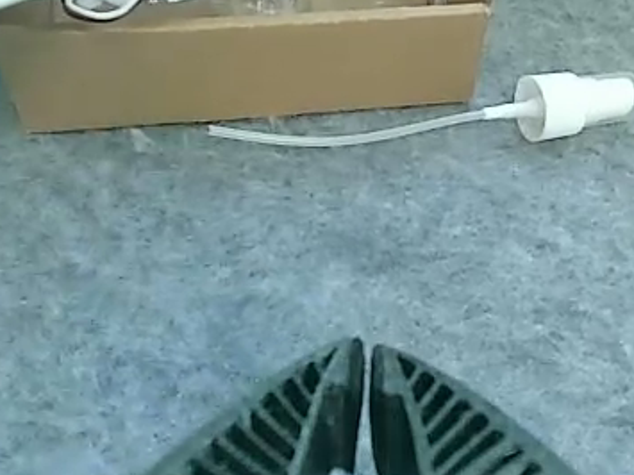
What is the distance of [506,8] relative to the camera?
32.6 centimetres

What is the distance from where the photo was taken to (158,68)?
25.7 cm

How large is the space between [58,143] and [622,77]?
0.192 m

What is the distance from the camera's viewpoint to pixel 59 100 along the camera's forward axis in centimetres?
26.4

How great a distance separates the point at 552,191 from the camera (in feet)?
0.851

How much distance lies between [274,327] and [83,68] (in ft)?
0.326

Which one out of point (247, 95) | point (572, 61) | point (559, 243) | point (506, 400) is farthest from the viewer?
point (572, 61)

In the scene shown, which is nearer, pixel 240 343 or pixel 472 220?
pixel 240 343

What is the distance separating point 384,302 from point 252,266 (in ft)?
0.133

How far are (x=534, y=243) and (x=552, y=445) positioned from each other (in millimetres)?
67

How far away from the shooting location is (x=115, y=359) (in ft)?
0.735

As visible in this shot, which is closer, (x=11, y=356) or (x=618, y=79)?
(x=11, y=356)

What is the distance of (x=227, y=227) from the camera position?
0.827 feet

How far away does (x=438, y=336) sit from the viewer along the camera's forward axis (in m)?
0.225

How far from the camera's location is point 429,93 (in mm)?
280

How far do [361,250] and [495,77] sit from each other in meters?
0.099

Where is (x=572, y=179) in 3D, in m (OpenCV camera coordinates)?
(0.086, -0.019, 0.263)

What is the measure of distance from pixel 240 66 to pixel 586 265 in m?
0.126

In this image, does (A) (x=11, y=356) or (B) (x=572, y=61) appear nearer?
(A) (x=11, y=356)

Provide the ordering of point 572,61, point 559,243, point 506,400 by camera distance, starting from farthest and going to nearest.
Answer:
point 572,61
point 559,243
point 506,400

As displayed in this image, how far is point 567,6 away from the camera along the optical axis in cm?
32.6

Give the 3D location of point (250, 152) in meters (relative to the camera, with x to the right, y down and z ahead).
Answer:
(-0.022, -0.028, 0.273)

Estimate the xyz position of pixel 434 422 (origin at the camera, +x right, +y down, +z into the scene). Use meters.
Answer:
(0.016, 0.025, 0.108)
